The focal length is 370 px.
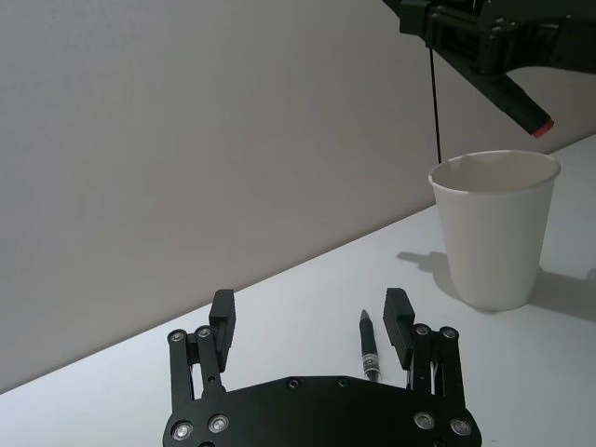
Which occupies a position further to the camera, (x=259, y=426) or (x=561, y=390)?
(x=561, y=390)

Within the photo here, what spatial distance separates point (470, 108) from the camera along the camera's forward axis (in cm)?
47.4

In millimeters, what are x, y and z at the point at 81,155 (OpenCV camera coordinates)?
(-190, -62, 320)

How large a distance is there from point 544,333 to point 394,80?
0.297m

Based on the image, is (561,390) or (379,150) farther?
(379,150)

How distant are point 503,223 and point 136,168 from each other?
31.3 cm

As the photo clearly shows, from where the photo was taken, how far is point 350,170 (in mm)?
434

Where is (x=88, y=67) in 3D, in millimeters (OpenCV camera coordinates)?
(-173, -131, 301)

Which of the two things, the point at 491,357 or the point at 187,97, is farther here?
the point at 187,97

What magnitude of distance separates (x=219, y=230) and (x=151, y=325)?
129mm

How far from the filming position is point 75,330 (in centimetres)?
36.6

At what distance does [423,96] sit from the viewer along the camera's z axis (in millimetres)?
440

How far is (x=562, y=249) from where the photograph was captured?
1.148 ft

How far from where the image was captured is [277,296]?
39.4 centimetres

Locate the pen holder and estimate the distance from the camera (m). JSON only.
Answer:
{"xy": [494, 234], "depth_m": 0.270}

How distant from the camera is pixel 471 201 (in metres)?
0.258

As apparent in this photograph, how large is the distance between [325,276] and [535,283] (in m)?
0.198

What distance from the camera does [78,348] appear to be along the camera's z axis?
37.4 cm
